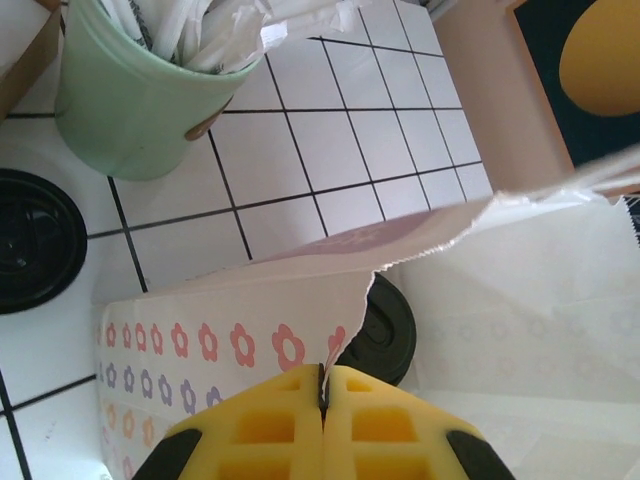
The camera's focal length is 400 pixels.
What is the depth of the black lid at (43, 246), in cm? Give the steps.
Physical size ≈ 8.0 cm
Edge pixels: (43, 179), (43, 302)
Apparent size = 302 - 179 = 123 px
Depth = focal length * physical size / apparent size = 400 * 8.0 / 123 = 26.0 cm
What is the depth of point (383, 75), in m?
0.576
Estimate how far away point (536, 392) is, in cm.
23.1
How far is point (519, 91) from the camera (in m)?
0.678
